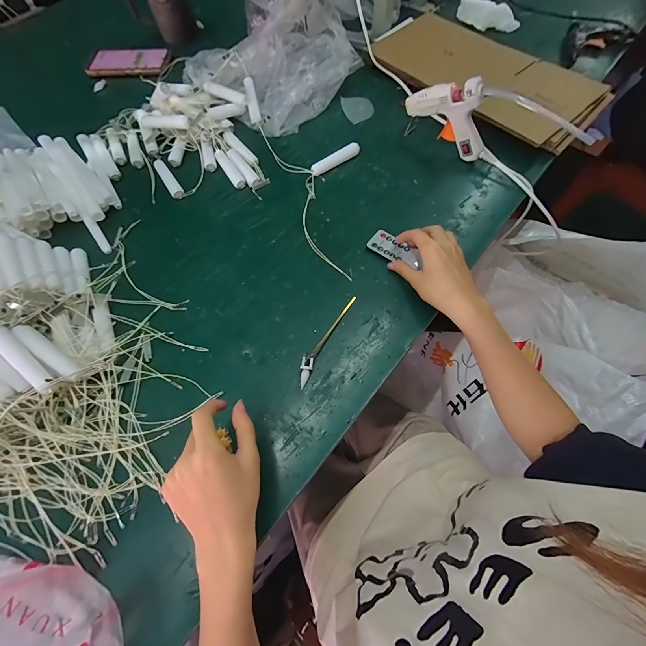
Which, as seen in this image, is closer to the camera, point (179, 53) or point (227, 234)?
point (227, 234)

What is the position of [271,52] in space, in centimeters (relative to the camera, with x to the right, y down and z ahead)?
(-9.2, -48.2, 56.0)

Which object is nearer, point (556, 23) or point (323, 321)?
point (323, 321)

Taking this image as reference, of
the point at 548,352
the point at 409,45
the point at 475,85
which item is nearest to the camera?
the point at 475,85

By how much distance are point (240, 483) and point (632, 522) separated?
0.288m

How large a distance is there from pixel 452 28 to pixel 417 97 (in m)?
0.294

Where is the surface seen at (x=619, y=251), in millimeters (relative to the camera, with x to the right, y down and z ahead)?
(530, -128, 560)

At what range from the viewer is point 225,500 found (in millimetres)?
264

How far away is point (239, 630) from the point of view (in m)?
0.256

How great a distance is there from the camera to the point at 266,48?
1.848 feet

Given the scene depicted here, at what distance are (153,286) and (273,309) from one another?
176 mm

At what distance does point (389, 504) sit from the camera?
1.549 ft

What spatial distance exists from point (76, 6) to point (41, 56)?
13.7 centimetres

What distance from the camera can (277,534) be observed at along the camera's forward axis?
757mm

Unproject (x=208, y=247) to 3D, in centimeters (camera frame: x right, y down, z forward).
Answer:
(-17.1, -11.2, 46.9)

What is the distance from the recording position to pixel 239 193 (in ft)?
1.668

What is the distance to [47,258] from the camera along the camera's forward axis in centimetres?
42.1

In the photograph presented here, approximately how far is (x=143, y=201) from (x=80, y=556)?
18.85 inches

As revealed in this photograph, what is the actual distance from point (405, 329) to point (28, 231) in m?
0.566

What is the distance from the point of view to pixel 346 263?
0.447 meters

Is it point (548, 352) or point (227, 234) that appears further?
point (548, 352)

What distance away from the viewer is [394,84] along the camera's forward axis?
0.596 meters

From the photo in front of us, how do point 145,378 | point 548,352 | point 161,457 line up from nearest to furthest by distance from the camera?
point 161,457, point 145,378, point 548,352
